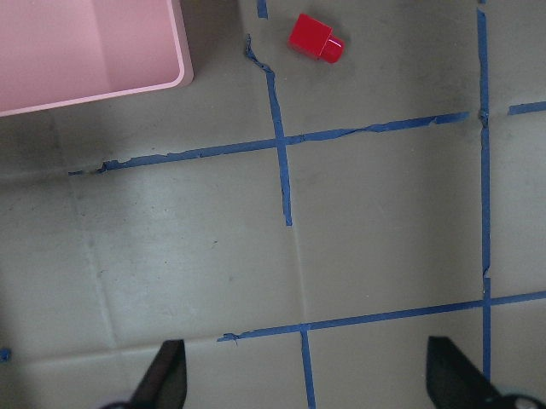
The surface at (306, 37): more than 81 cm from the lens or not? no
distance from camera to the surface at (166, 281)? 50 cm
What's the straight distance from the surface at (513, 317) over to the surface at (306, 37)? 44 cm
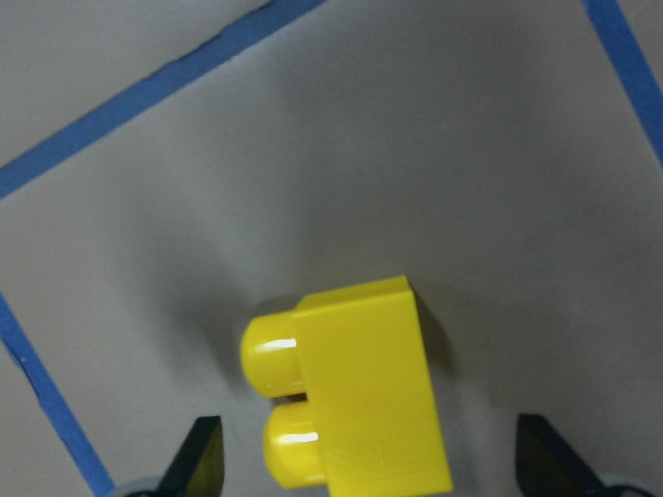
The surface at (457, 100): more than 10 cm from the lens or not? yes
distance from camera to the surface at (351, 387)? 14 cm
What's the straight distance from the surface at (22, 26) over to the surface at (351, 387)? 17 cm
